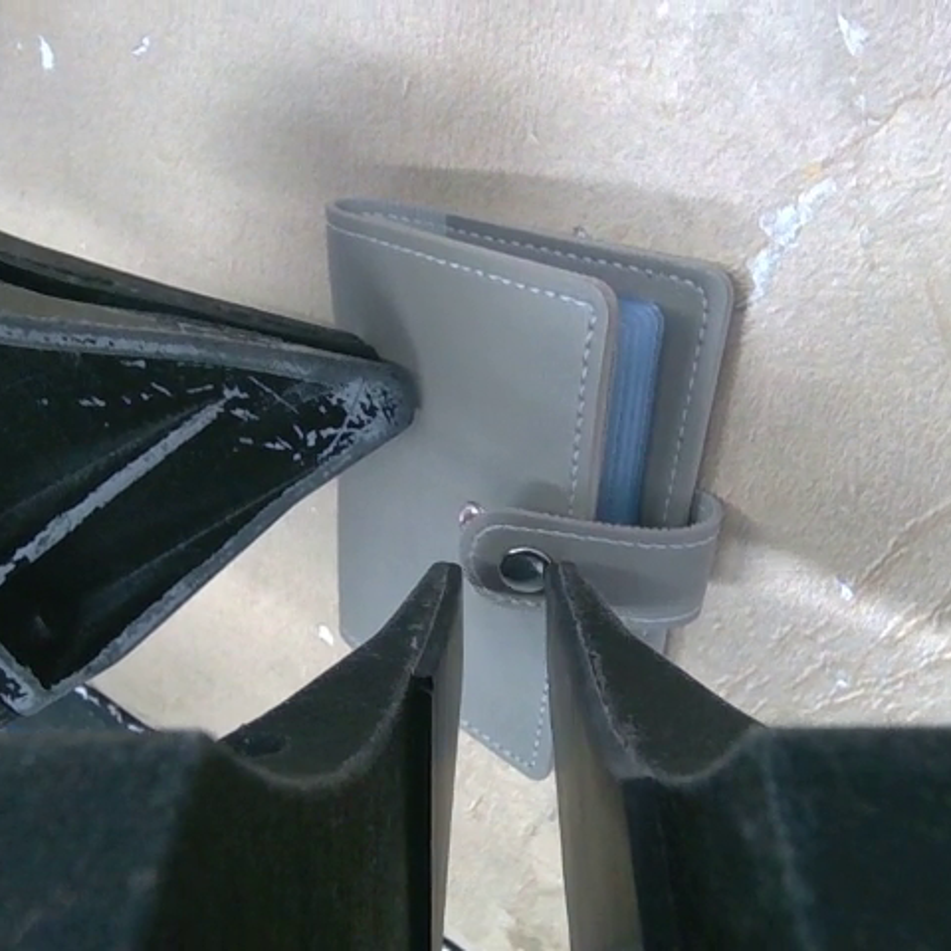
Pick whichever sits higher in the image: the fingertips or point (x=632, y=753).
The fingertips are higher in the image.
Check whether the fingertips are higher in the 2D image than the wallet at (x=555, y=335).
No.
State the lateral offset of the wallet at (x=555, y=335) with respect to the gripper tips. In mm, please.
9mm right.
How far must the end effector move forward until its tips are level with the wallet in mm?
Still 26mm.
